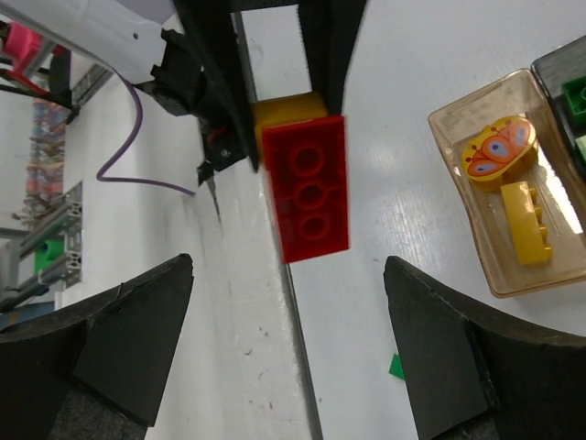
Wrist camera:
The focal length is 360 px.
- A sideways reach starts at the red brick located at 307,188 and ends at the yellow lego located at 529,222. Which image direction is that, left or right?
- right
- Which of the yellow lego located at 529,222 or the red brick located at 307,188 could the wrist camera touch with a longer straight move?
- the yellow lego
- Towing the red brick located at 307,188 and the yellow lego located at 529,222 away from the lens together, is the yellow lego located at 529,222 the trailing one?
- no
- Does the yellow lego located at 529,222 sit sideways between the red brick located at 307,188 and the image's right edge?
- yes
